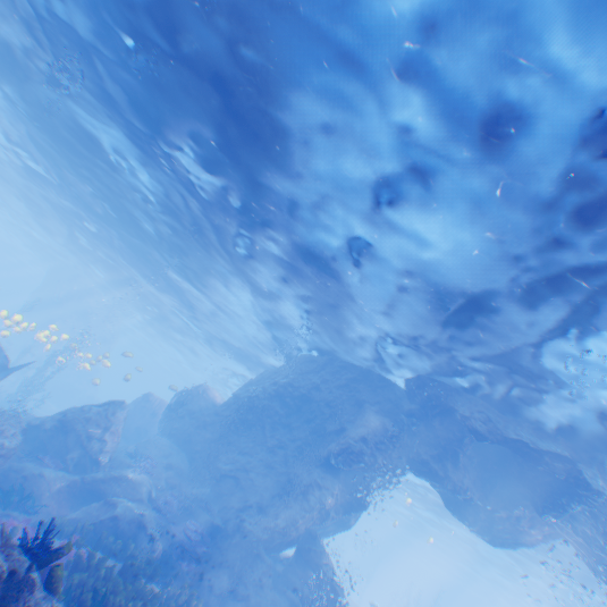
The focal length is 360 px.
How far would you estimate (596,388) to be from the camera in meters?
10.0

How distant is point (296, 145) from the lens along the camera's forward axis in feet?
31.8

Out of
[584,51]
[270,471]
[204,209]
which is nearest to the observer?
[584,51]

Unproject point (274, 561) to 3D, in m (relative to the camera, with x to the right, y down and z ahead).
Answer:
(-1.33, 11.80, 16.58)

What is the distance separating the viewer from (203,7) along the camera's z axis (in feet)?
27.0

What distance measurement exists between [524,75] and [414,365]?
36.8 ft

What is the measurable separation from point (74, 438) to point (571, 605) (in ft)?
139

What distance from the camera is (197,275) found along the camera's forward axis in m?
21.7

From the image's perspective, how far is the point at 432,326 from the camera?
40.0 ft

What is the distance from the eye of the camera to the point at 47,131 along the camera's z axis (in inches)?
723

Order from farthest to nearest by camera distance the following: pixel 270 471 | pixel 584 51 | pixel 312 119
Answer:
pixel 270 471 → pixel 312 119 → pixel 584 51

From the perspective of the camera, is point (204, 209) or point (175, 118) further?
point (204, 209)

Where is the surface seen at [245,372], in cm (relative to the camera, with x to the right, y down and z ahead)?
(-544, 659, 3463)

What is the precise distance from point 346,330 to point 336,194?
7.36 meters

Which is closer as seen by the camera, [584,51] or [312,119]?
[584,51]

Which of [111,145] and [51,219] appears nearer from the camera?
[111,145]

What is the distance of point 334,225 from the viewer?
11238 mm

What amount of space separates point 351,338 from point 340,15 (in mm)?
12041

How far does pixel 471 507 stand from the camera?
1633 cm

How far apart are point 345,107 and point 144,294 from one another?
30141mm

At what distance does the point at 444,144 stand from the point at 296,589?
17.1 m

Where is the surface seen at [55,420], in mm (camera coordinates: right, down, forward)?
(-10942, 5167, 16339)

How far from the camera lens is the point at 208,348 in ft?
118
